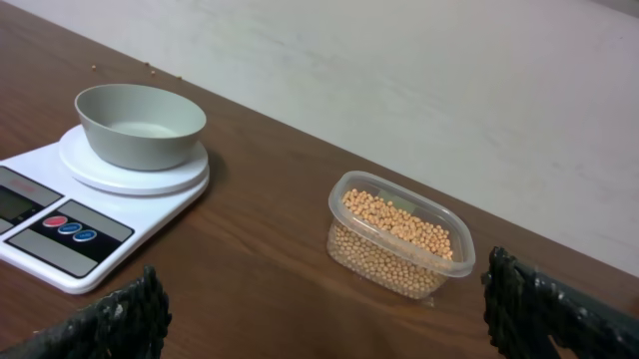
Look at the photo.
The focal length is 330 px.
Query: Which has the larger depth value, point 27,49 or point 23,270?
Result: That would be point 27,49.
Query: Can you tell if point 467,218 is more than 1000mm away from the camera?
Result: no
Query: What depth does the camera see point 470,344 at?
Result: Close to 324mm.
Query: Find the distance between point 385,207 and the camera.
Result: About 382mm from the camera.
